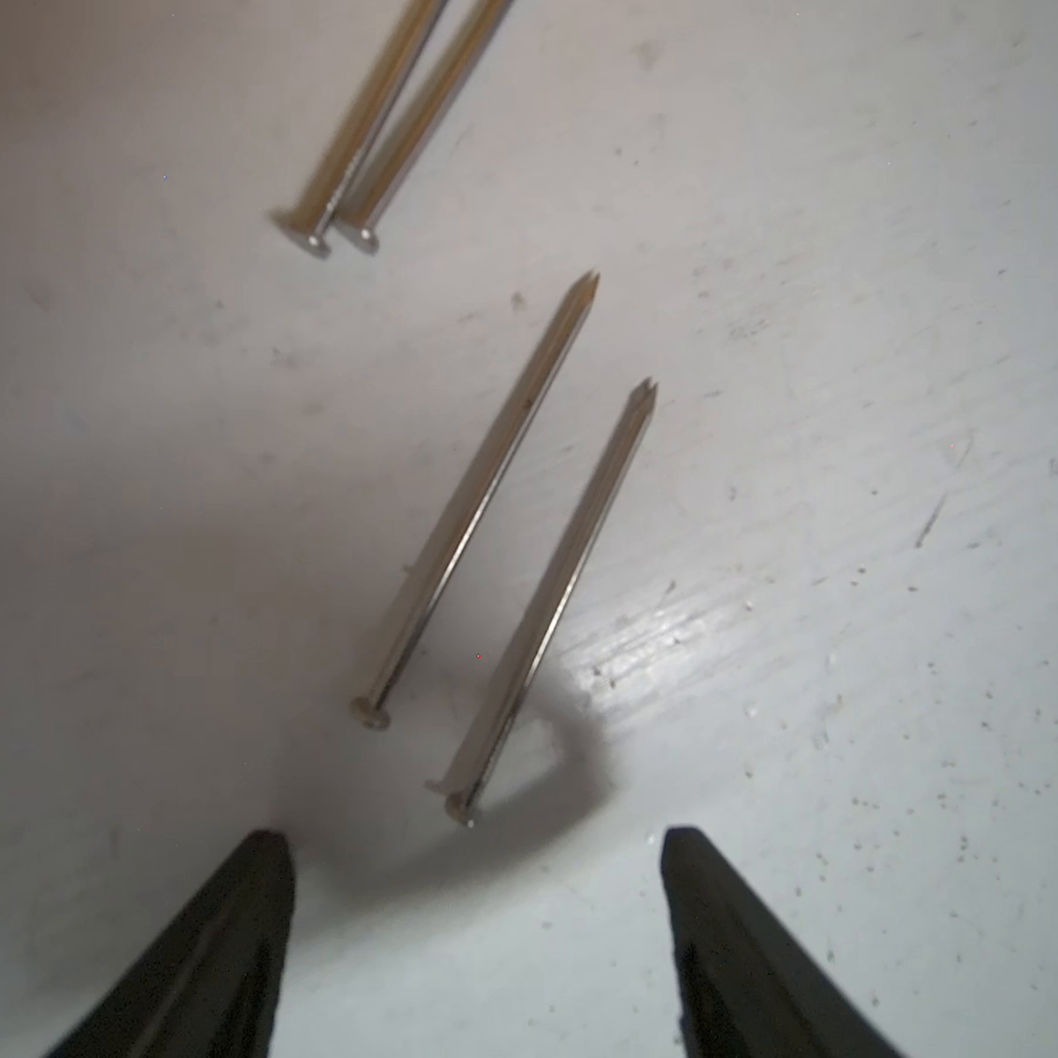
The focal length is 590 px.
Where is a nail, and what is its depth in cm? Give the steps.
Location: (427, 582)
Endpoints: (361, 722), (577, 281)
Apparent size = √((577 − 361)² + (722 − 281)²) = 491 px
Actual size ≈ 7.5 cm
Distance = focal length × actual size ÷ apparent size = 590 × 7.5 ÷ 491 = 9.0 cm
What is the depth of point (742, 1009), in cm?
6.7
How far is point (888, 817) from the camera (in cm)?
12.5
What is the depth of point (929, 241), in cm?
10.8
